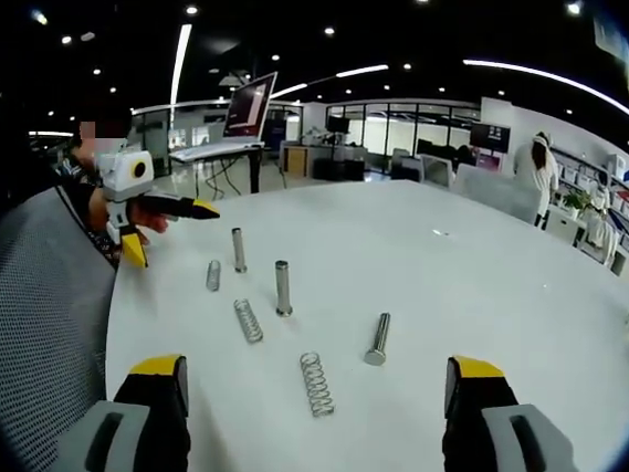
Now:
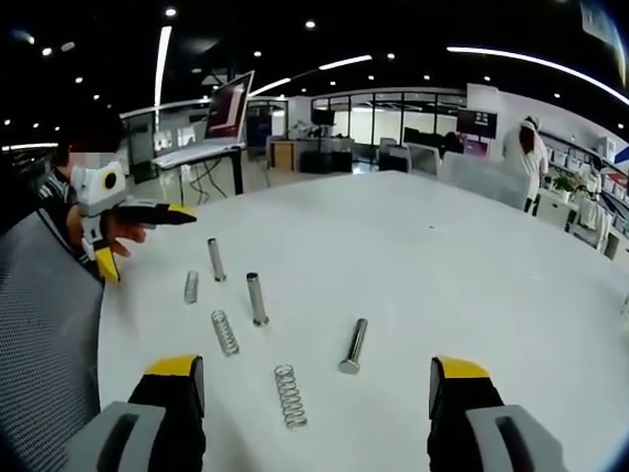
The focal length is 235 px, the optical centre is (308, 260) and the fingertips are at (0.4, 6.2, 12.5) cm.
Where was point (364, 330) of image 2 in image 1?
[387, 323]
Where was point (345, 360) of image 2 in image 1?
[371, 350]
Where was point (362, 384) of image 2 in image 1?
[385, 376]
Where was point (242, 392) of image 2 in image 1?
[267, 380]
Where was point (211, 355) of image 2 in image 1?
[233, 343]
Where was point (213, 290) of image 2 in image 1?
[235, 280]
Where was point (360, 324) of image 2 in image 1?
[384, 318]
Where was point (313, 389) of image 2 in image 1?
[339, 379]
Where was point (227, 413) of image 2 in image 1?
[251, 401]
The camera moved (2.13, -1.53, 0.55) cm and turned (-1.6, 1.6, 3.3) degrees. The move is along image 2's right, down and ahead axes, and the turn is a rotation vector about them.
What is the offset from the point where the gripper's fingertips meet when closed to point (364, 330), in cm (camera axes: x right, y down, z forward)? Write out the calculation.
Match in image 1: (387, 323)
Lens distortion: too large to triangulate
Depth ≈ 22.1 cm
Right of the camera ≈ 5.5 cm
Down from the camera ≈ 7.0 cm
Offset = (right, down, depth) - fingertips = (5.5, 7.0, 22.1) - (0.4, 6.2, 12.5) = (5.1, 0.8, 9.6) cm
Is that point where the fingertips would close? no
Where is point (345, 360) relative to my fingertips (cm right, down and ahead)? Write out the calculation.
Match in image 1: (371, 350)
Lens distortion: too large to triangulate
Depth ≈ 18.7 cm
Right of the camera ≈ 3.2 cm
Down from the camera ≈ 8.7 cm
Offset = (right, down, depth) - fingertips = (3.2, 8.7, 18.7) - (0.4, 6.2, 12.5) = (2.8, 2.5, 6.2) cm
Is that point where the fingertips would close? no
